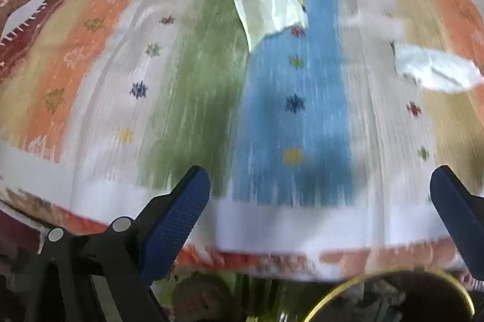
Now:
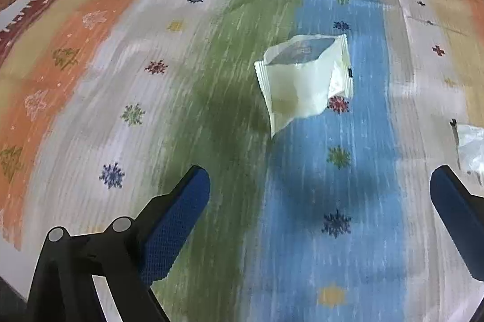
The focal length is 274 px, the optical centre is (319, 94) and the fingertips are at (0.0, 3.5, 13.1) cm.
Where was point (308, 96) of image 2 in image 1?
[269, 18]
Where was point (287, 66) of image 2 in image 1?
[254, 0]
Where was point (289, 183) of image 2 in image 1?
[262, 78]
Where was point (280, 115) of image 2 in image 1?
[253, 35]
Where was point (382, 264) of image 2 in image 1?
[330, 133]
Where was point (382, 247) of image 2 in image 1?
[329, 120]
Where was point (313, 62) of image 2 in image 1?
out of view
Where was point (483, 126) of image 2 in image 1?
[420, 46]
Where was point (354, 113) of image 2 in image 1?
[309, 36]
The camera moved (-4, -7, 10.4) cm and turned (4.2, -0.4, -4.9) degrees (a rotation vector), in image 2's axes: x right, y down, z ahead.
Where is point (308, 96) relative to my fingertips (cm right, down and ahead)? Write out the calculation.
Match in image 1: (269, 18)
Lens distortion: small
With the camera's turn undone = (269, 18) rotated by (-4.2, 0.4, 4.9) degrees = (278, 35)
Shift in y = 35 - 96 = -61 px
Pixels from centre = 35 - 94 = -59 px
Depth = (focal length * move down - pixels from centre * move ahead) / shift = (274 * (-7) - (-59) * 10.4) / (-61) = (-1918 - (-613.6)) / (-61) = -1304.4 / (-61) = 21.4 cm
Right of the camera = (x - centre x) * depth / focal length = (308 - 319) * 21.4 / 274 = -0.9 cm
Down from the camera = (y - centre y) * depth / focal length = (96 - 94) * 21.4 / 274 = 0.2 cm
Offset = (right, down, depth) - fingertips = (-0.9, 0.2, 21.4) - (0.0, 3.5, 13.1) = (-0.9, -3.3, 8.3) cm
Would the fingertips close on that exact spot? no
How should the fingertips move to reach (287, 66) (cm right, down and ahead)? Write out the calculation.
Match in image 1: (254, 0)
Lens distortion: too large to triangulate
Depth by eye ≈ 19.5 cm
Right of the camera = (x - centre x) * depth / focal length = (287 - 319) * 19.5 / 274 = -2.3 cm
Down from the camera = (y - centre y) * depth / focal length = (66 - 94) * 19.5 / 274 = -2.0 cm
Offset = (right, down, depth) - fingertips = (-2.3, -2.0, 19.5) - (0.0, 3.5, 13.1) = (-2.3, -5.5, 6.4) cm
Would the fingertips close on that exact spot? no
